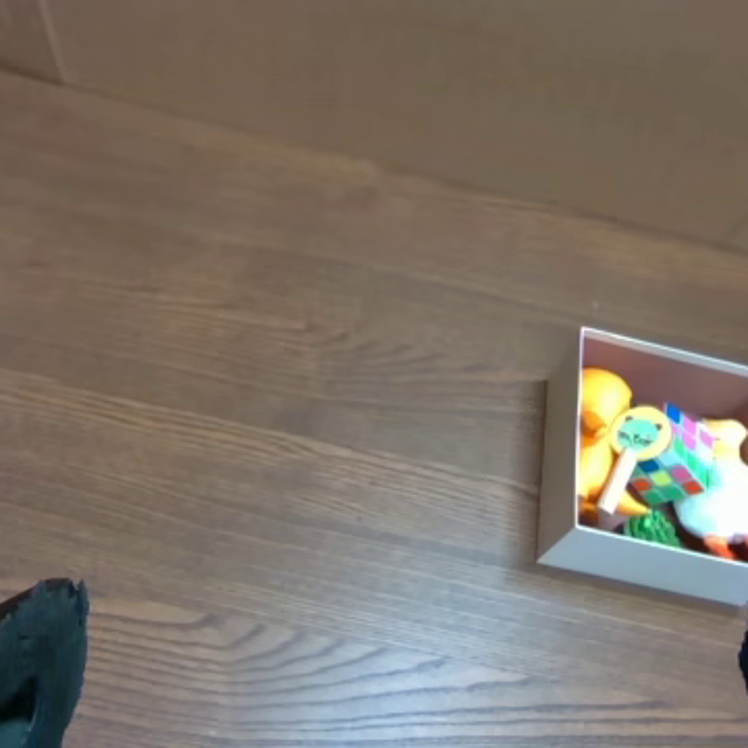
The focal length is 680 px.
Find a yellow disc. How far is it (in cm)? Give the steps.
Position in the image: (640, 426)
Opposite edges: (612, 437), (670, 428)
Apparent size = sqrt((670 - 612)^2 + (437 - 428)^2) = 59 px
Real size: about 4.7 cm
Distance from the camera = focal length * real size / apparent size = 680 * 4.7 / 59 = 54.2 cm
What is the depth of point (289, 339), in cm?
64.8
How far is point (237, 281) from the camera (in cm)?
67.1
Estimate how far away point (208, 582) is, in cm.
51.9
